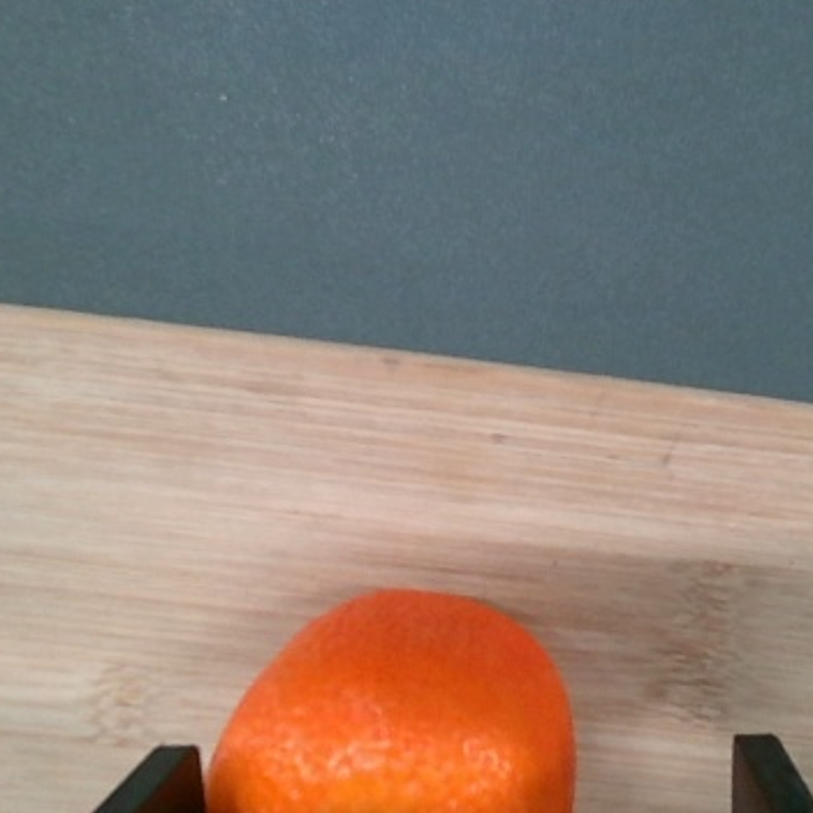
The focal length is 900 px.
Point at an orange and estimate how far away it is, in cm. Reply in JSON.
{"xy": [397, 784], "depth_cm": 13.7}
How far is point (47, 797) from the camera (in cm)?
19.9
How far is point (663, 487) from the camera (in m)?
0.19
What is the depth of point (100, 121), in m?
0.19
